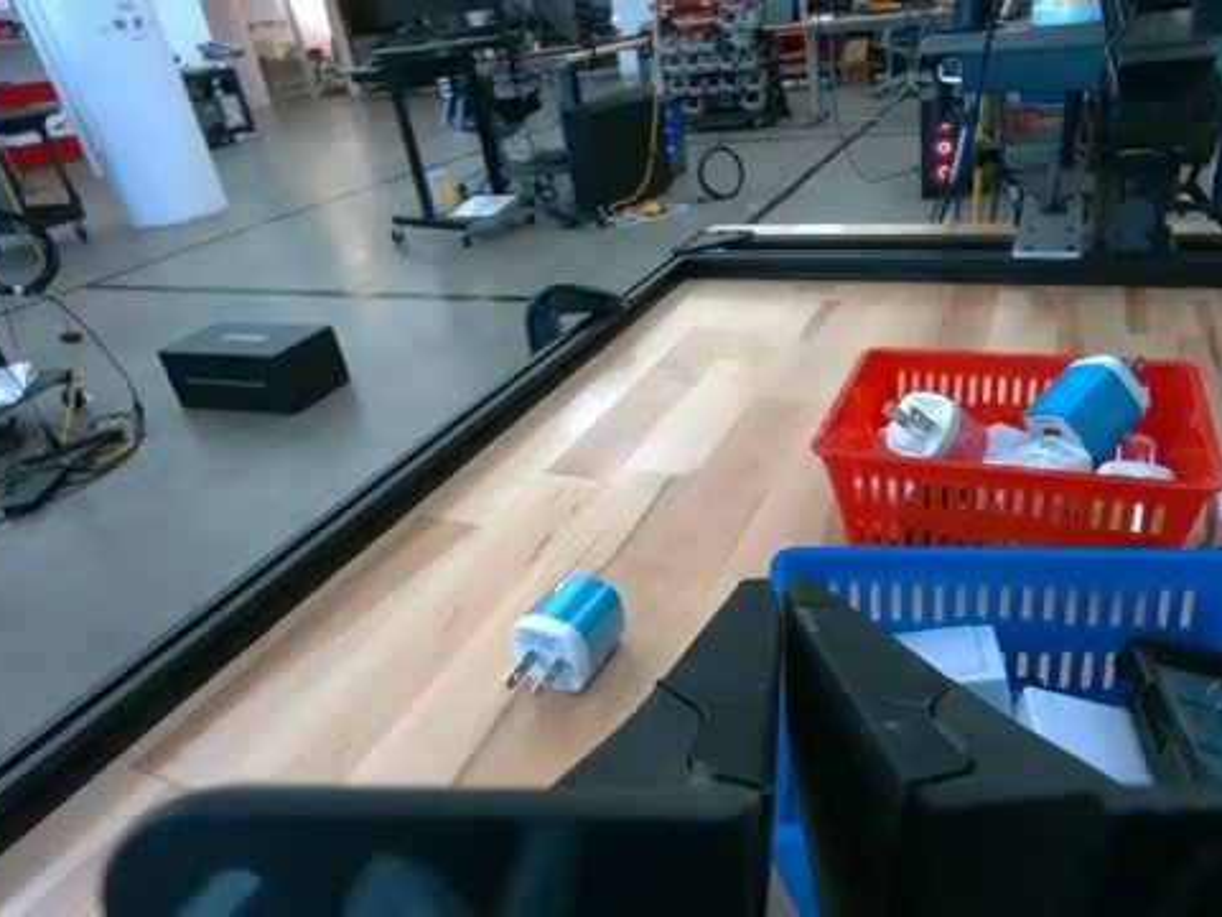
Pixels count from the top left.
Q1. How wide is the small blue-and-white plug, for grasping purposes, in meters?
A1. 0.043

Q2. Depth estimate for the blue basket at pixel <1067, 599>, please. Answer in meters.
A2. 0.266

Q3. If I'm looking through this camera, how far away is the small blue-and-white plug, in meters?
A3. 0.304

